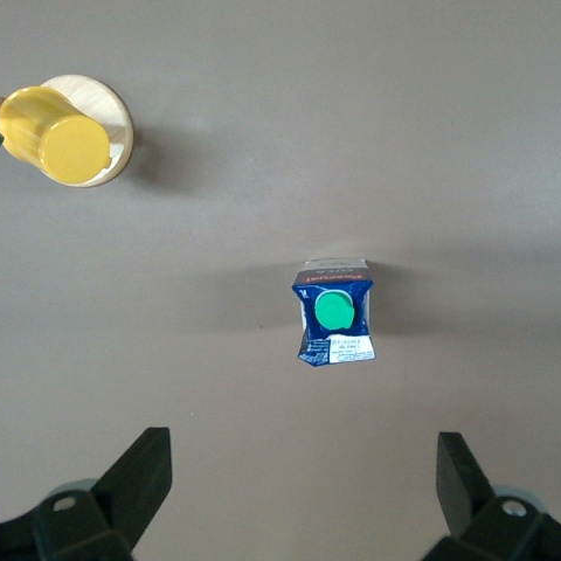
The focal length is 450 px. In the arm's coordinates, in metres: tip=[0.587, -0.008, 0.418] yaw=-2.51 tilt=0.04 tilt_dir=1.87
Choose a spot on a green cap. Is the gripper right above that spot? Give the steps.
Green cap: pixel (333, 309)
Going straight down, the gripper lands at: (324, 326)
Gap right in the picture ≈ 0.008 m
Gap up in the picture ≈ 0.015 m
Picture right, in the arm's axes = (cos(yaw), sin(yaw)) = (cos(-2.51), sin(-2.51)) = (-0.807, -0.590)
Picture up, in the arm's axes = (-sin(yaw), cos(yaw)) = (0.590, -0.807)
Move = gap right × picture right + gap up × picture up = 0.008 × (-0.807, -0.590) + 0.015 × (0.590, -0.807) = (0.002, -0.017) m
Goal = tip + move = (0.587, -0.008) + (0.002, -0.017) = (0.589, -0.025) m
Distance to move = √(0.002² + (-0.017)²) = 0.017 m
Lined up (within 0.02 m)? 0.017 < 0.02, so yes
